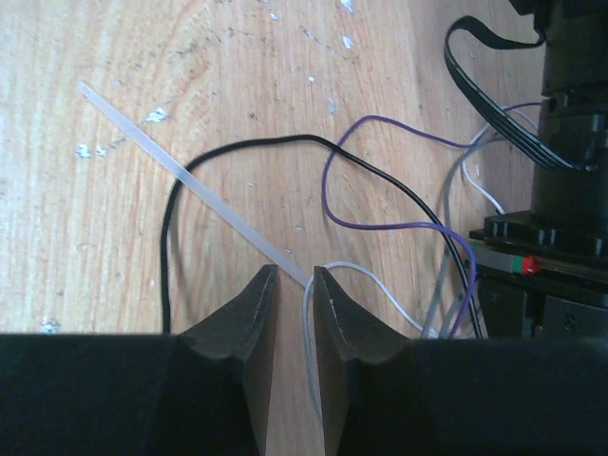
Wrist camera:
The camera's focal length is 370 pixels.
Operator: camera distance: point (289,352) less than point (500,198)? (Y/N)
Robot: Y
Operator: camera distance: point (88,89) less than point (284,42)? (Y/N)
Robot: Y
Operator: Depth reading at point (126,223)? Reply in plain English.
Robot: Its depth is about 132 millimetres.
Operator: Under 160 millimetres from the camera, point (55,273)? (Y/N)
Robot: Y
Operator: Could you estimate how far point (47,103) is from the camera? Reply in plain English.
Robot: Approximately 125 millimetres.
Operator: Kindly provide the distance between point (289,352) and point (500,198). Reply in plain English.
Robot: About 170 millimetres apart.
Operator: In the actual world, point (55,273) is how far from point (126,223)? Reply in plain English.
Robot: Somewhere around 27 millimetres.
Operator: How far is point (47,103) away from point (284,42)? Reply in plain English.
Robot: Somewhere around 102 millimetres.
